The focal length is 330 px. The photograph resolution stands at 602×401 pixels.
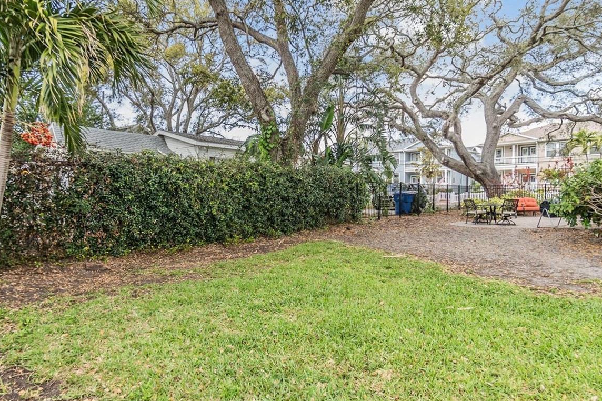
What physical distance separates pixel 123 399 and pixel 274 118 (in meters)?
8.92

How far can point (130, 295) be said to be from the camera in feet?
13.7

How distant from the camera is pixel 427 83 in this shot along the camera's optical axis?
61.4 feet

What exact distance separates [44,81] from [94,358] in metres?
2.90

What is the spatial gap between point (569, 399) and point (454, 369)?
67 centimetres

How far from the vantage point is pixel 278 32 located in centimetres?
1037

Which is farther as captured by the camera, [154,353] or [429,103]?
[429,103]

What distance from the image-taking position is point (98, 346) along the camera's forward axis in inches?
111

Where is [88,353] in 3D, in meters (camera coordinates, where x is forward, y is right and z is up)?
(2.71, -1.89, -1.35)

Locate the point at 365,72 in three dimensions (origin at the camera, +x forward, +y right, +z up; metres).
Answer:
(12.45, 2.23, 4.63)

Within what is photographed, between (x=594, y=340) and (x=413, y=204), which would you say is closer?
(x=594, y=340)

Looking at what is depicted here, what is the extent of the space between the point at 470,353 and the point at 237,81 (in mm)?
12782

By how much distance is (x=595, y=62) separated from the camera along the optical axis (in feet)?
52.7

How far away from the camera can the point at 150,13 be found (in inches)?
209

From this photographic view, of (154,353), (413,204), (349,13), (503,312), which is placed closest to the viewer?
(154,353)

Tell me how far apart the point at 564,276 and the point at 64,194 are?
8.38m

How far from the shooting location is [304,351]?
2.91m

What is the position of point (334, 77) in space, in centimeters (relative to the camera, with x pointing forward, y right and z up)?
(1247, 114, 453)

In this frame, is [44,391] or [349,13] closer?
[44,391]

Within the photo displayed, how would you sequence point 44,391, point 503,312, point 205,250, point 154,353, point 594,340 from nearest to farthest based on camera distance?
point 44,391 → point 154,353 → point 594,340 → point 503,312 → point 205,250

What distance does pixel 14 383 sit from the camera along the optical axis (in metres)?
2.27

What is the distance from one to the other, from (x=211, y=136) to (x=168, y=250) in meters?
14.7

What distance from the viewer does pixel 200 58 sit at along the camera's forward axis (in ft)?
53.5
